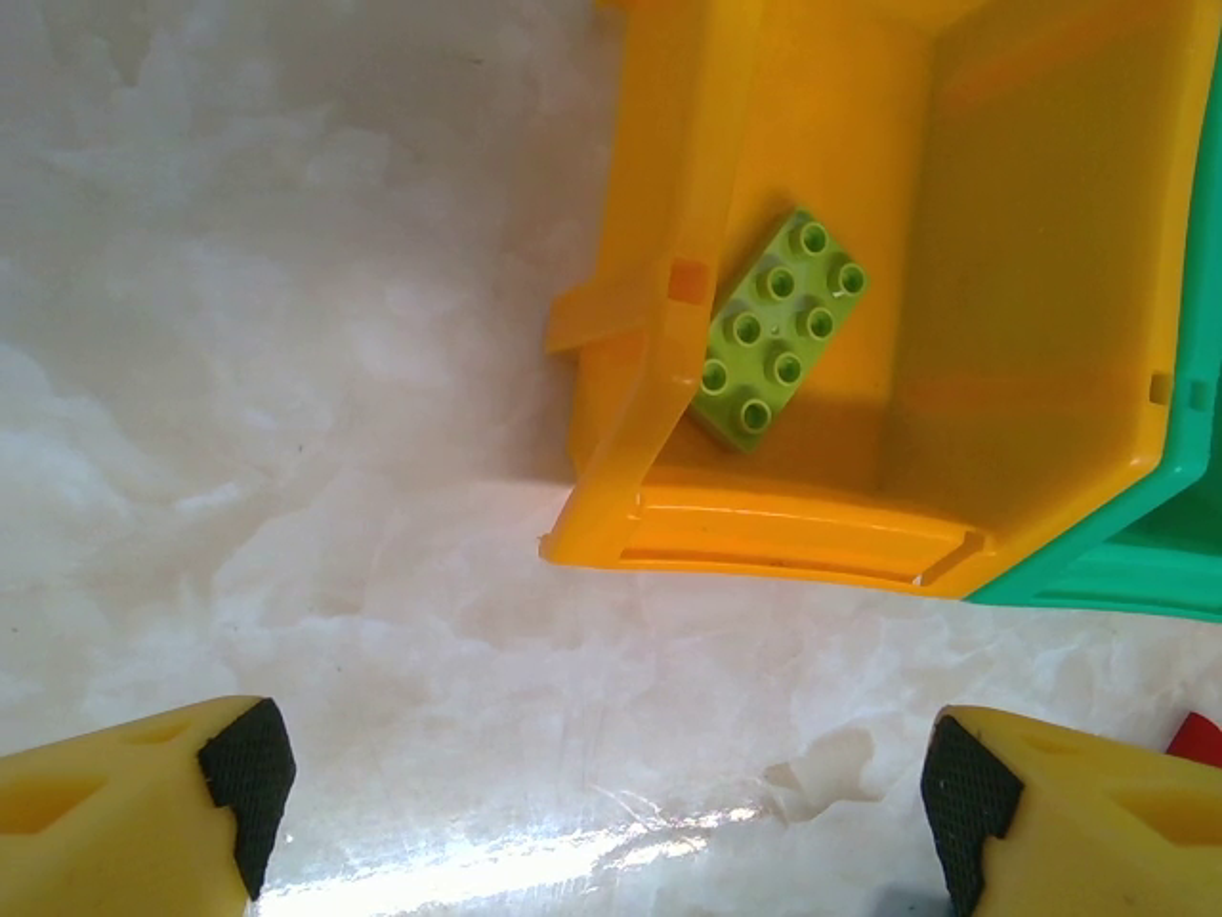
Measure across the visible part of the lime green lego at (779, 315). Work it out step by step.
Real span ≈ 6.3 cm
Edges: (703, 425), (833, 239)
Span in pixels = √((833 − 703)² + (425 − 239)²) = 227 px
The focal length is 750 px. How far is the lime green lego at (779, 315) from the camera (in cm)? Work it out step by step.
Depth = focal length × real span ÷ span in pixels = 750 × 6.3 ÷ 227 = 20.8 cm
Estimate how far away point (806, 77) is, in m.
0.214
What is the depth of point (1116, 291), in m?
0.173
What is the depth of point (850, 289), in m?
0.212
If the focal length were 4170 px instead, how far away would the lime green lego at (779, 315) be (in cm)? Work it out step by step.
Depth = focal length × real span ÷ span in pixels = 4170 × 6.3 ÷ 227 = 115.7 cm
